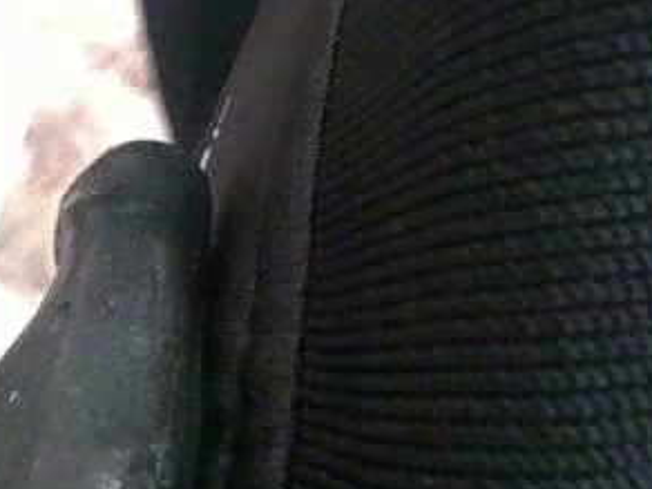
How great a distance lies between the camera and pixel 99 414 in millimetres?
58

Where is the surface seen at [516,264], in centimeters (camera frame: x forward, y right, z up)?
(5.7, 1.2, -0.1)

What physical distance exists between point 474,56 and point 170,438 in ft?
0.104

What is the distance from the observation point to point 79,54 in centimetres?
97.6

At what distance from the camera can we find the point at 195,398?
0.063 m

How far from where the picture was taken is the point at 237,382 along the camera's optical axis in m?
0.068

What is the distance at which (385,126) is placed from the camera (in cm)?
6.3

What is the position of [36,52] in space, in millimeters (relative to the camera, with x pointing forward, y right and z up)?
(977, -326, 216)

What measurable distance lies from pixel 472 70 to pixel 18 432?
0.038 m

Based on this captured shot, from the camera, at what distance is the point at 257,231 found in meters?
0.074

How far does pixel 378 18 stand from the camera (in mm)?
67

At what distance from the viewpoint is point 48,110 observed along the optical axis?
3.091 feet

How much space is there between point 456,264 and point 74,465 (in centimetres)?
2.7

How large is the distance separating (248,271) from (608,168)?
0.095ft

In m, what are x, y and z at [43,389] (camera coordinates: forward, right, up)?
(0.060, -0.019, -0.010)

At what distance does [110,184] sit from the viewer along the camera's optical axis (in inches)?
3.10
